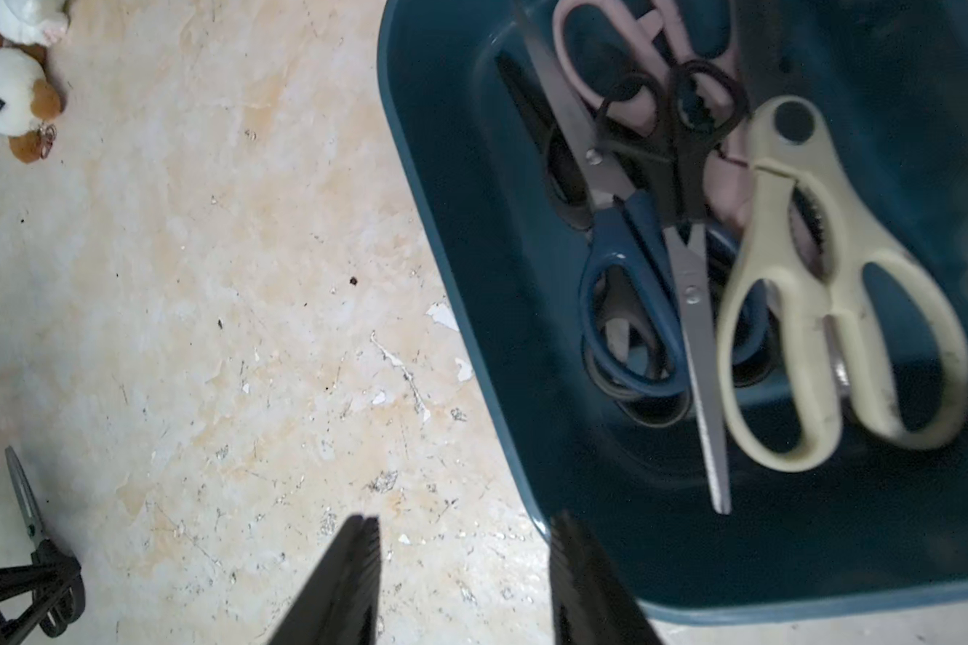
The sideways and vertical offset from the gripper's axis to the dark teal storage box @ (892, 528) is 135 mm to the right and 46 mm down.
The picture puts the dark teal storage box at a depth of 150 mm.
